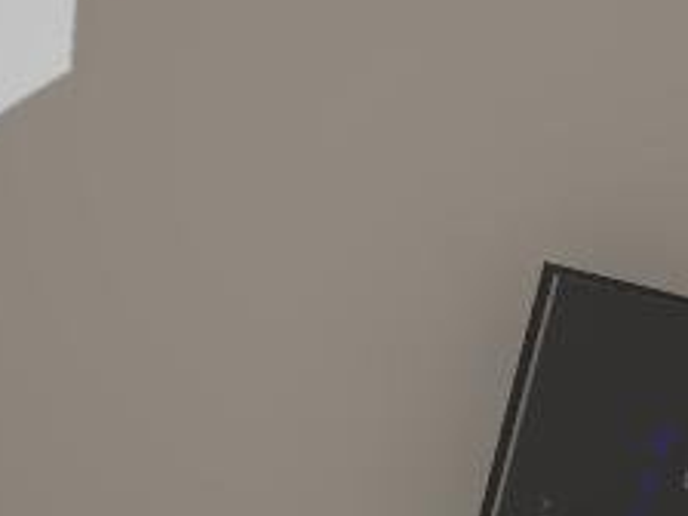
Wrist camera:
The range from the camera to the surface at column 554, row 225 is 15.1 cm.
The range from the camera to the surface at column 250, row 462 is 16.0 cm.
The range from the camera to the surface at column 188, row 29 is 15.1 cm.
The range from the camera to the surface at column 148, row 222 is 15.6 cm.
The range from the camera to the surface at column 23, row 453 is 16.3 cm.
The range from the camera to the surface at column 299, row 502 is 16.0 cm.
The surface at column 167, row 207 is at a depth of 15.5 cm.
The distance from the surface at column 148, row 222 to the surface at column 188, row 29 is 3.2 cm.
